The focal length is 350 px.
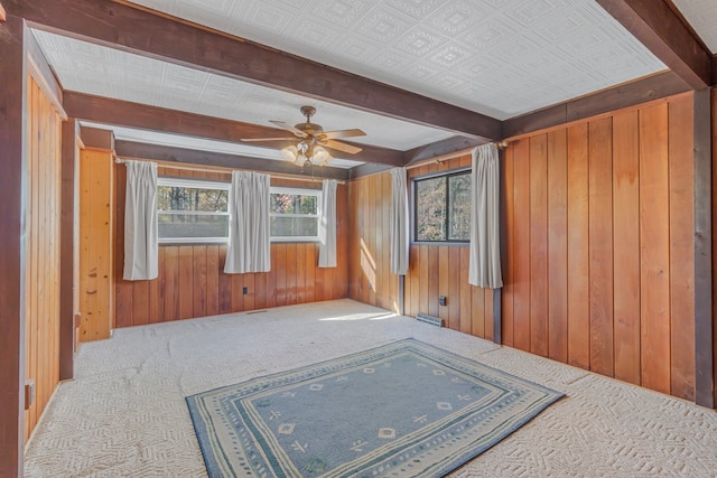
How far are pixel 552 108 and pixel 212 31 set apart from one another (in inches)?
112

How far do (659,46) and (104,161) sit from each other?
4929mm

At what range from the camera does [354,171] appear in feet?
20.0

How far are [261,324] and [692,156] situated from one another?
4523 mm

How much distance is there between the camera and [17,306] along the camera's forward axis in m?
1.53

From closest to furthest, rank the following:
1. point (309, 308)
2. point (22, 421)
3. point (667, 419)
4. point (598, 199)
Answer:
point (22, 421) → point (667, 419) → point (598, 199) → point (309, 308)

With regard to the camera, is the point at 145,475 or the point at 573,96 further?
the point at 573,96

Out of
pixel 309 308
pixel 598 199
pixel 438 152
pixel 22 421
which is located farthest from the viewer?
pixel 309 308

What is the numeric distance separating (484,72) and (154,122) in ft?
9.39

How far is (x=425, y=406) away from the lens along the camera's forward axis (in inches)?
94.3

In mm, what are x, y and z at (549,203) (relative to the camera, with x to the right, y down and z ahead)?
(1799, -338, 3279)

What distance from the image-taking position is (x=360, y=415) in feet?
7.47

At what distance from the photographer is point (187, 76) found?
257 centimetres

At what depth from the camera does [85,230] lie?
12.6 feet

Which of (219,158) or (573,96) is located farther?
(219,158)

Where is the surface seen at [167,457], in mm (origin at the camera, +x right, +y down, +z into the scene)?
(-1016, 1162, 1853)

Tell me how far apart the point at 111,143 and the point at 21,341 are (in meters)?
3.08

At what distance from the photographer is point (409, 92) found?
286cm

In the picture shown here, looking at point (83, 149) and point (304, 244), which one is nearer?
point (83, 149)

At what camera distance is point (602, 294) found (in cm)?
294

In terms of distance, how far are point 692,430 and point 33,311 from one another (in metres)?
4.06

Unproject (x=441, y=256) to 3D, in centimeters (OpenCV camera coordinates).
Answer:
(108, 23, 450)

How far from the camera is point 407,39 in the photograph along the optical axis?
6.79 feet
